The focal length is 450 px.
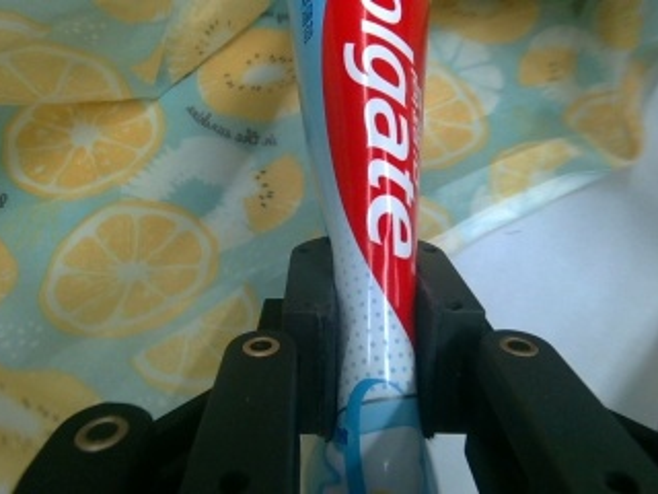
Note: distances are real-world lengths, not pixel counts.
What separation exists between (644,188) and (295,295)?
14.1 centimetres

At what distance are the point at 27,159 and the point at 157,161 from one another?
4.3cm

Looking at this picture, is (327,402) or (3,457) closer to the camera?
(327,402)

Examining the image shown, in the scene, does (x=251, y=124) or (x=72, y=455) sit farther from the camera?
(x=251, y=124)

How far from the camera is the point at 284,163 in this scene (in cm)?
15.1

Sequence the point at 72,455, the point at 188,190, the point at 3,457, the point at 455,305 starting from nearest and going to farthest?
the point at 72,455 < the point at 455,305 < the point at 3,457 < the point at 188,190

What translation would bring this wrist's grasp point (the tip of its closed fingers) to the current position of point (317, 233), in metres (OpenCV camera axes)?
(-0.012, -0.012, 0.029)

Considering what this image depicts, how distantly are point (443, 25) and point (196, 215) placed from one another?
12.4 centimetres

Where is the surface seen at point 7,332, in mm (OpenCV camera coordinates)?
(-93, 25, 127)

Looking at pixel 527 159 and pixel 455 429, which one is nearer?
pixel 455 429

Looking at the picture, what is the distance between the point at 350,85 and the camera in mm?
75

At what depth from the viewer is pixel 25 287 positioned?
0.432ft

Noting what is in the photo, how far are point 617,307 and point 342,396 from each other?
108mm

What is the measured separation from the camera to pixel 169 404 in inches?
4.79

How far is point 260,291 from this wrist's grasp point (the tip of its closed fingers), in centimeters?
3.6

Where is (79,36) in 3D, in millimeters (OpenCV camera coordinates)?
(-89, -75, 156)

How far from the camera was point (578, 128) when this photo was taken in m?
0.161

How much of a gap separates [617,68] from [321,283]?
167 mm

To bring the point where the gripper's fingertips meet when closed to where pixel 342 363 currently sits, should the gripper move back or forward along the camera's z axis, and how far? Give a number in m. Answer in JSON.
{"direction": "back", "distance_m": 0.036}

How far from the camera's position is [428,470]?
2.88 inches

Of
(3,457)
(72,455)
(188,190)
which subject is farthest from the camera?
(188,190)

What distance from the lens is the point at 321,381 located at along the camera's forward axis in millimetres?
76

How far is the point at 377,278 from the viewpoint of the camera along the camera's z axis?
0.255 ft

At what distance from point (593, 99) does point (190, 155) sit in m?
0.150

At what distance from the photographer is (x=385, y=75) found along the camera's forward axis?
75mm

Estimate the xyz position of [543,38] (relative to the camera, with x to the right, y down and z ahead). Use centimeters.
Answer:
(8.6, -8.4, 18.0)

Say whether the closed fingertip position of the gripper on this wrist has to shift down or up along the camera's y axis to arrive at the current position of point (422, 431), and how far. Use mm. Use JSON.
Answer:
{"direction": "down", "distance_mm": 24}
